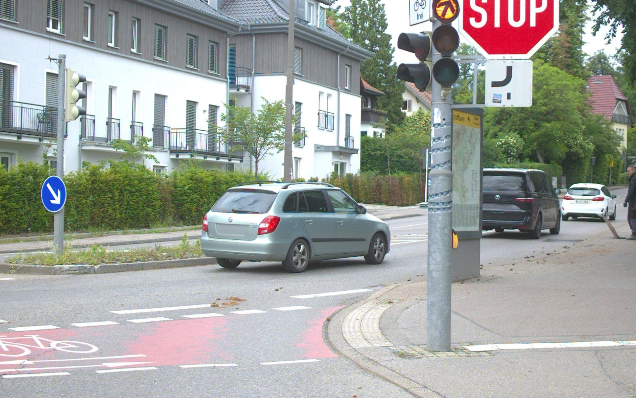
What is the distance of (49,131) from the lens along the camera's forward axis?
124ft

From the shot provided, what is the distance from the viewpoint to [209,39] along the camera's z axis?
52.8 m

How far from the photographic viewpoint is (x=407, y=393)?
8.43 metres

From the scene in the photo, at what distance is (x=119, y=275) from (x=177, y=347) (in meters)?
7.81

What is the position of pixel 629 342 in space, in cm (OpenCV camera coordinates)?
(304, 142, 1100)

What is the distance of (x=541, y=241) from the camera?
3027cm

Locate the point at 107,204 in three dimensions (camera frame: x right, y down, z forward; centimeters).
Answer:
(-625, 29, 3402)

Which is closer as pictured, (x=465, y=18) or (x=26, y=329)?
(x=465, y=18)

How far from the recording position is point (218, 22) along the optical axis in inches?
2083

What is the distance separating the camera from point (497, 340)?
1076 cm

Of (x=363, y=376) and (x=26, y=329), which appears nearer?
(x=363, y=376)

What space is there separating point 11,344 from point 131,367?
1798 mm

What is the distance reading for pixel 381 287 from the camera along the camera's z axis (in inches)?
659

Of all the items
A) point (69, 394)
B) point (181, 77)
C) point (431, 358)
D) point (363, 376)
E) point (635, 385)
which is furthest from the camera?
point (181, 77)

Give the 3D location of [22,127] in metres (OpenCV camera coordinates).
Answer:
(-10.40, -2.36, 40.16)

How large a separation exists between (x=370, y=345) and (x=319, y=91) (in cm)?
5307

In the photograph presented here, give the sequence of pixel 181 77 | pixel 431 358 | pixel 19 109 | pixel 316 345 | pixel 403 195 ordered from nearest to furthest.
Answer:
pixel 431 358 → pixel 316 345 → pixel 19 109 → pixel 181 77 → pixel 403 195

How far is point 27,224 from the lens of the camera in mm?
31623

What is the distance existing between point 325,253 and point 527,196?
11.8 m

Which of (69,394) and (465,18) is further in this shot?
(465,18)

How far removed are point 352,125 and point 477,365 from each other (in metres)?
59.1

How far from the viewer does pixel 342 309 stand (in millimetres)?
13962

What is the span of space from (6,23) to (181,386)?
32.9 meters
